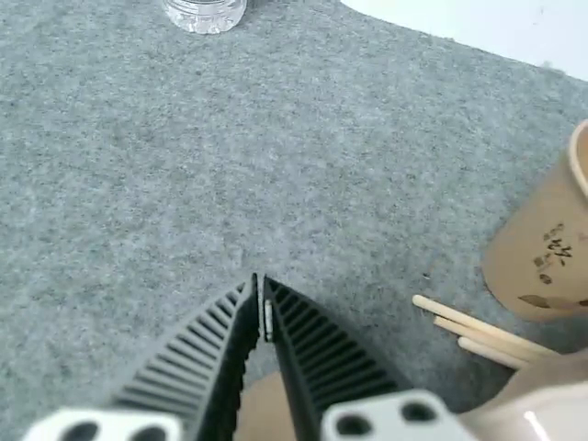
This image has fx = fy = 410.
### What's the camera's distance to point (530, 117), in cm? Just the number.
31.1

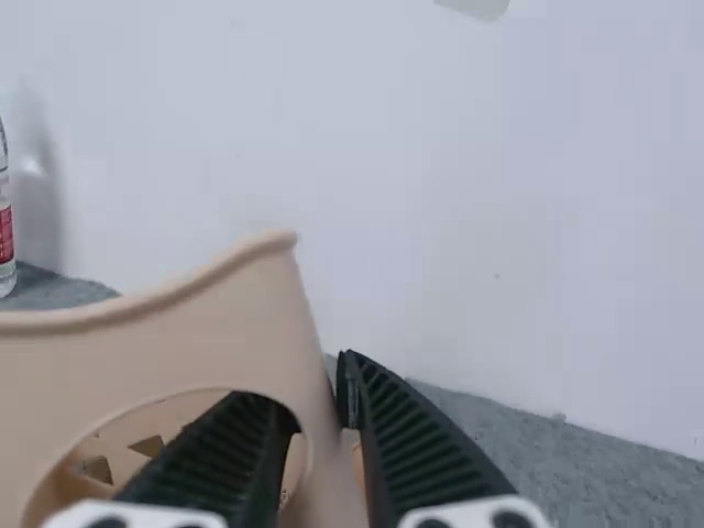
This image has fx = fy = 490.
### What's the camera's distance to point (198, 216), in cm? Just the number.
49.2

